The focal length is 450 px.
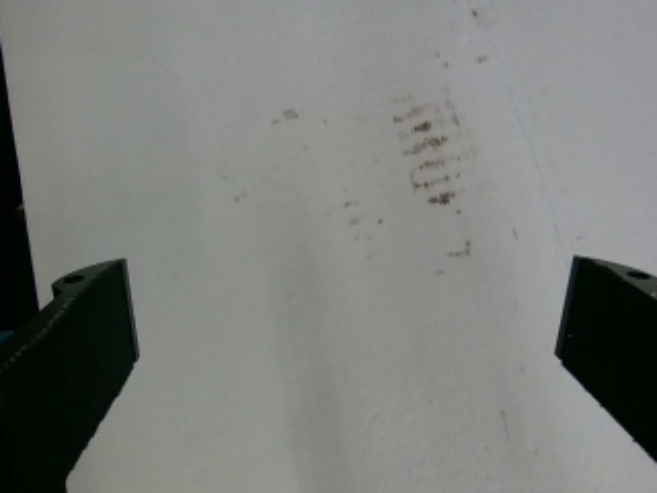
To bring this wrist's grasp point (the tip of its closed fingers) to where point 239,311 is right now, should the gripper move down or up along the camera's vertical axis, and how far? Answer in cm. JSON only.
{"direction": "down", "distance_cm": 3.0}

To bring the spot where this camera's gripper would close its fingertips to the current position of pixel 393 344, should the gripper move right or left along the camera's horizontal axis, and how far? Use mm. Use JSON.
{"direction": "right", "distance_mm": 35}

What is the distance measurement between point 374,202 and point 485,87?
4.07 inches

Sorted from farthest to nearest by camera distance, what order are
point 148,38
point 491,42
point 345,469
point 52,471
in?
point 491,42, point 148,38, point 345,469, point 52,471

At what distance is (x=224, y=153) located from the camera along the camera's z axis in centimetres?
26.3

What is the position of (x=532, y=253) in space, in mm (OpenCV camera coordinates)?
(120, 4, 272)

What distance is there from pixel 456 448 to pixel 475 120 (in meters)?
0.19

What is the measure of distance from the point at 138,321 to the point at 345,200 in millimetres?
137

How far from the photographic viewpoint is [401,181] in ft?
0.89

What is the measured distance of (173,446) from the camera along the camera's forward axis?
0.24 meters

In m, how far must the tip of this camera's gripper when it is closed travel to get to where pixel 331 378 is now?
0.15

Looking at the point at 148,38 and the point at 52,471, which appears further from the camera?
the point at 148,38

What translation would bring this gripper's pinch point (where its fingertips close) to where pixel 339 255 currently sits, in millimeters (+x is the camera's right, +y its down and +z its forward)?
(5, -1, 147)

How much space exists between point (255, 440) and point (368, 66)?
23.0 cm

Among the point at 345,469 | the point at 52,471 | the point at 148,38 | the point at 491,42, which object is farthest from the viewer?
the point at 491,42

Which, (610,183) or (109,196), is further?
(610,183)

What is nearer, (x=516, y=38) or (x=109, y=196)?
(x=109, y=196)

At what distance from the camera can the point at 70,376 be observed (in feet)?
0.24

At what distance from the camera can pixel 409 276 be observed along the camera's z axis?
0.26m

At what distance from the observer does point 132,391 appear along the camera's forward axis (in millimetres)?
237

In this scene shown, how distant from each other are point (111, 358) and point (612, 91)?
12.83 inches

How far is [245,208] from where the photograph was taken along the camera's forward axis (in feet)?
0.85

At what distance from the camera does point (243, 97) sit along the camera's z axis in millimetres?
269

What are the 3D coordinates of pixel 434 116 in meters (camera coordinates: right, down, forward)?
(0.064, -0.080, 0.279)

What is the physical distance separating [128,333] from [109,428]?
174 millimetres

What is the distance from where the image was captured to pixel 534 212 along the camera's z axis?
27.6cm

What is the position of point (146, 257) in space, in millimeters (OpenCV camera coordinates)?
(-104, 6, 249)
